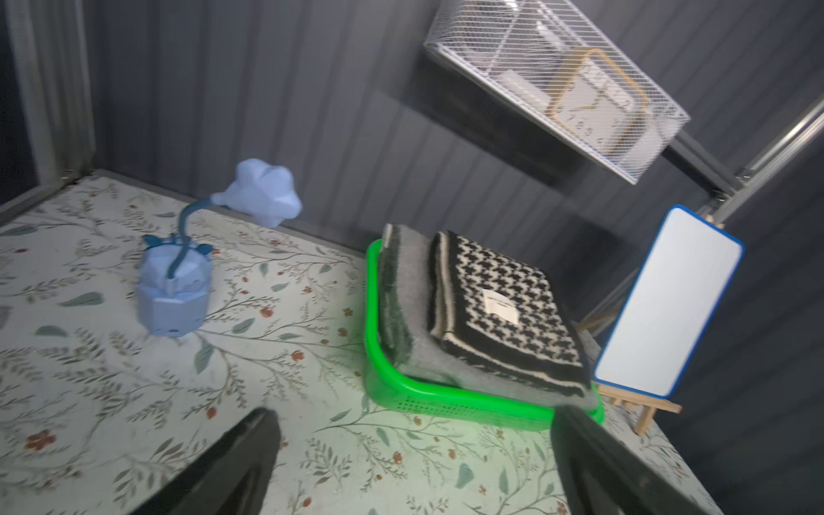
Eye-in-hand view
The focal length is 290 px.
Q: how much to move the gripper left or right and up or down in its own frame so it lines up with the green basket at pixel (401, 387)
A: Left by 0.010 metres; down by 0.152 metres
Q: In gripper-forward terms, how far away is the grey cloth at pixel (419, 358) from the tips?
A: Roughly 0.163 metres
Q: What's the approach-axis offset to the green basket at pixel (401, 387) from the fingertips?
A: Roughly 0.140 metres
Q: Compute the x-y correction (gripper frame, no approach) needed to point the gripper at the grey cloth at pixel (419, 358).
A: Right by 0.008 metres; down by 0.138 metres
